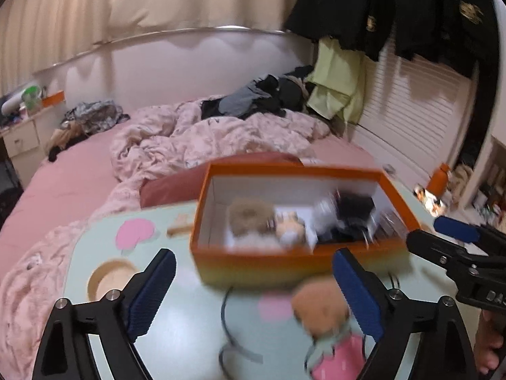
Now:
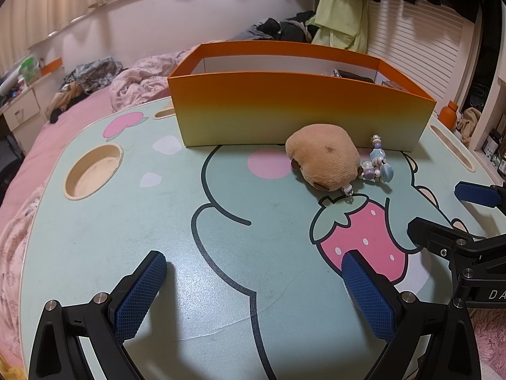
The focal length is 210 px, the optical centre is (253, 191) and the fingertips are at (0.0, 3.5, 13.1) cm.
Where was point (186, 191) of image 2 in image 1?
[209, 331]
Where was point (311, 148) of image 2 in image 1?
[310, 309]
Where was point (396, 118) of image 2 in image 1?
[383, 259]
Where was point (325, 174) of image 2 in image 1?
[319, 327]
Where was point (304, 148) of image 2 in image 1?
[305, 308]
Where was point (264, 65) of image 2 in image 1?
[269, 187]
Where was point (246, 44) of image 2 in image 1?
[253, 166]
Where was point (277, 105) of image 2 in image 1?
[284, 270]
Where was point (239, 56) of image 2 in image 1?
[246, 178]
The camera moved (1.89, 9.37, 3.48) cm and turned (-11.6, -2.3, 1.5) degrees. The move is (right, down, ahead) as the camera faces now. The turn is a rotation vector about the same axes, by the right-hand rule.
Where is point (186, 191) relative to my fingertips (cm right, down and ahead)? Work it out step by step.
Same point in image 1: (209, 331)
Lens distortion: too large to triangulate
Estimated depth ≈ 14.5 cm
Right of the camera ≈ -4.8 cm
Down from the camera ≈ 0.0 cm
Offset = (right, down, depth) - fingertips = (-4.8, 0.0, 14.5) - (0.0, 3.5, 13.1) = (-4.8, -3.5, 1.4) cm
Is that point where the fingertips would close? no
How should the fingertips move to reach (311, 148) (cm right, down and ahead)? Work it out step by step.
Same point in image 1: (310, 309)
Lens distortion: too large to triangulate
Estimated depth ≈ 13.1 cm
Right of the camera ≈ 3.8 cm
Down from the camera ≈ -2.8 cm
Offset = (right, down, depth) - fingertips = (3.8, -2.8, 13.1) - (0.0, 3.5, 13.1) = (3.8, -6.3, 0.0) cm
Is that point where the fingertips would close? no
